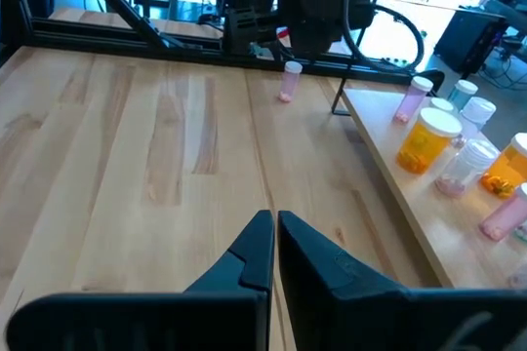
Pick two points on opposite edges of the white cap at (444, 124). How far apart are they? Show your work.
Real size ≈ 4.4 cm
Edges: (420, 115), (461, 131)
Size in the image = √((461 - 420)² + (131 - 115)²) = 44 px
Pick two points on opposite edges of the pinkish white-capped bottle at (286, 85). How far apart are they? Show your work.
Real size ≈ 6.4 cm
Edges: (282, 100), (295, 61)
Size in the image = √((295 - 282)² + (100 - 61)²) = 41 px
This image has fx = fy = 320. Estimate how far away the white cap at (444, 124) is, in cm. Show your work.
Depth = focal length × real size / size in the image = 320 × 4.4 / 44 = 32.0 cm
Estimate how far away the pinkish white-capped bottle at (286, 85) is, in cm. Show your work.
Depth = focal length × real size / size in the image = 320 × 6.4 / 41 = 50.0 cm
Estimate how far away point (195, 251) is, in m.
0.305
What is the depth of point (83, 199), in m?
0.325
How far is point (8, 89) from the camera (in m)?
0.432
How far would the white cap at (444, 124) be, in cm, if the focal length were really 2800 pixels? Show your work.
Depth = focal length × real size / size in the image = 2800 × 4.4 / 44 = 280.0 cm
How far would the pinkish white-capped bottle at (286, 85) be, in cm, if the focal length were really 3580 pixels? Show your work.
Depth = focal length × real size / size in the image = 3580 × 6.4 / 41 = 558.8 cm
